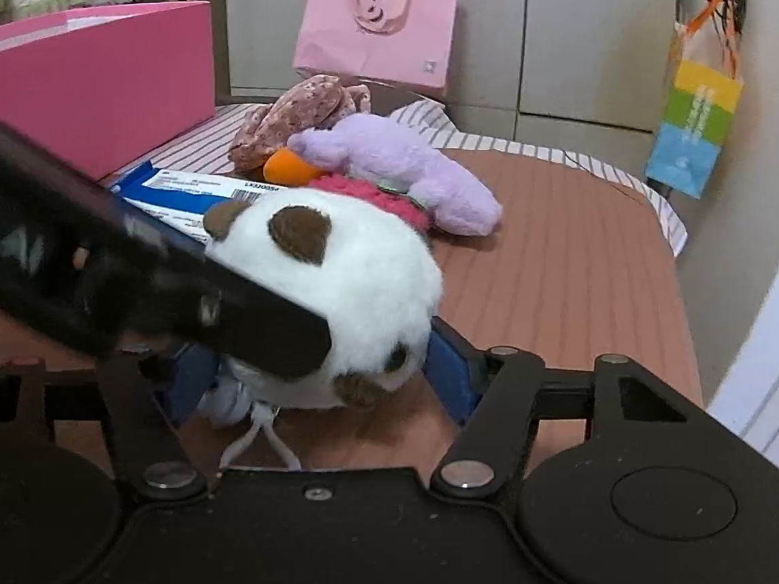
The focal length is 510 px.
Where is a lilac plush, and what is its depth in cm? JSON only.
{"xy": [379, 150], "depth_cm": 24.8}
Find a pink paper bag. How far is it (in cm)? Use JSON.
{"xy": [371, 22], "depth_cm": 94.8}
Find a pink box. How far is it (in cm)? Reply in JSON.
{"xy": [101, 83], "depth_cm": 31.9}
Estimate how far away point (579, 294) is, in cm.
22.3
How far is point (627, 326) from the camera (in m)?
0.200
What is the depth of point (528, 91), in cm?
101.4
